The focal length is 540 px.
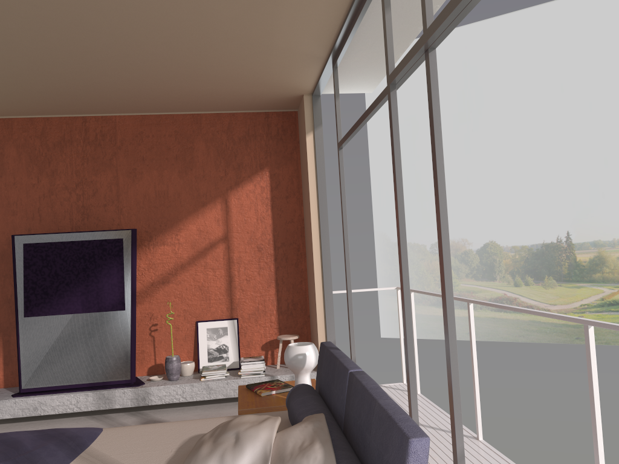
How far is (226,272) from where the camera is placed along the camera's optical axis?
5994mm

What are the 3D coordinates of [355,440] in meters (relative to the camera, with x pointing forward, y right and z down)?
(2.09, 0.18, 0.81)

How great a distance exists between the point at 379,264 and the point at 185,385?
61.7 feet

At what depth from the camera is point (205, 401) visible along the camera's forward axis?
5650 millimetres

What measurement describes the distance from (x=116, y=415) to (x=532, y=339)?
18.3 meters

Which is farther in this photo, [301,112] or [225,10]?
[301,112]

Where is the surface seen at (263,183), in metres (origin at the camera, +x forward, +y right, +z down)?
(6.10, -0.53, -0.55)

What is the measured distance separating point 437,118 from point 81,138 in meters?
4.64

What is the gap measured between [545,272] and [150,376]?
58.2ft

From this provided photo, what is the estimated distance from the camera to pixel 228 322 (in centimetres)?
595

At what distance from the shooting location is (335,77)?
15.2 feet

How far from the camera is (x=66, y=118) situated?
19.2 ft

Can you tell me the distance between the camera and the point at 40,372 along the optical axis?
17.2ft

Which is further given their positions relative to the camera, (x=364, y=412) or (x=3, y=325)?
(x=3, y=325)

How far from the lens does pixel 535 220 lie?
20228mm

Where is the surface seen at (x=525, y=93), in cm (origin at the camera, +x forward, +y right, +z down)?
(2042, 823, -526)

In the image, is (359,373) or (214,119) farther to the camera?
(214,119)

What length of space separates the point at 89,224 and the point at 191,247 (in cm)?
113

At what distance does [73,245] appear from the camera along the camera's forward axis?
541 cm

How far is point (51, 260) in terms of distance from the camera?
5371 millimetres

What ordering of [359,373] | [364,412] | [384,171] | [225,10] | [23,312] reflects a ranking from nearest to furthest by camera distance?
1. [364,412]
2. [359,373]
3. [225,10]
4. [23,312]
5. [384,171]

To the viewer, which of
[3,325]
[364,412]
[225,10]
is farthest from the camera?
[3,325]

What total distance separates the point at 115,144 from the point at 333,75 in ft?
8.79
